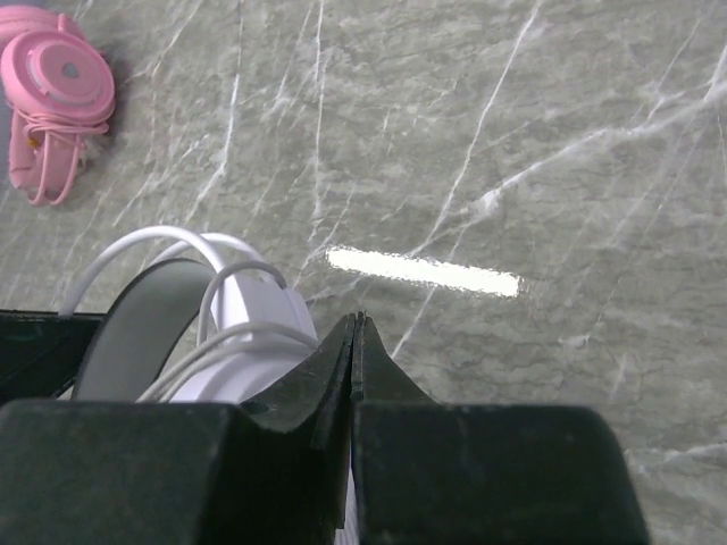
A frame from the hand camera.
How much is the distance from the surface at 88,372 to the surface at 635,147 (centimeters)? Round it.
34 cm
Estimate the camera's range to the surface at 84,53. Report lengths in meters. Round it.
0.49 m
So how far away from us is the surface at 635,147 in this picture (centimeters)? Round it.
26 cm
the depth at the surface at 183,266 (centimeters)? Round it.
23 cm
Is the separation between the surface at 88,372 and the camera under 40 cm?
yep
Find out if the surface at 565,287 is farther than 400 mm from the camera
nope
